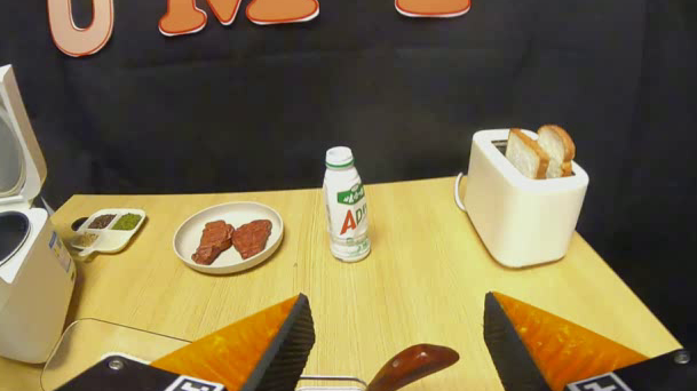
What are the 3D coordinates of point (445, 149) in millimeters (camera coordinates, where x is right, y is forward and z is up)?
(234, 856, 124)

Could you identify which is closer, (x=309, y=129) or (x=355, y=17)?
(x=355, y=17)

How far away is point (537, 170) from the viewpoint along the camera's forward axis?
16.44 inches

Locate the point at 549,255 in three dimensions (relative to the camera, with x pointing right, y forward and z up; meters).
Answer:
(0.283, 0.467, -0.109)

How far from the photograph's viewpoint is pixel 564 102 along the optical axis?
77.5 centimetres

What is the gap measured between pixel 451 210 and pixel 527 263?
213mm

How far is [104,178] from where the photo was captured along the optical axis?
3.111ft

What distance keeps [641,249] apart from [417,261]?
28.25 inches

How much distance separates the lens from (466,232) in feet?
1.947

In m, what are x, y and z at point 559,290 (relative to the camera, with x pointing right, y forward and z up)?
(0.279, 0.432, -0.161)

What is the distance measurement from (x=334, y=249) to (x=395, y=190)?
0.252 m

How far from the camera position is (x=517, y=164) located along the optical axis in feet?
1.536

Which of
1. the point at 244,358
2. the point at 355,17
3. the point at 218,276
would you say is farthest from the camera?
the point at 355,17

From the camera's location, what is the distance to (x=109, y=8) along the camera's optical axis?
636 mm

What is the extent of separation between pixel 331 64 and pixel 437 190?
377 mm

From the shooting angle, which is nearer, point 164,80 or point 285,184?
point 164,80

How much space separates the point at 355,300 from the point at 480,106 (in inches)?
22.85

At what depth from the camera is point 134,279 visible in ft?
1.818

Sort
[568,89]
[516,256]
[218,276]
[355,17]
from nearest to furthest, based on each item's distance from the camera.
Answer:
[516,256] → [218,276] → [355,17] → [568,89]

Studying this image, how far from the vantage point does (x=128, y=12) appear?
644mm

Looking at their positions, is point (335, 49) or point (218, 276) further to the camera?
point (335, 49)

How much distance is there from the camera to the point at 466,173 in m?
0.893

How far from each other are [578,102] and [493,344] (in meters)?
0.890
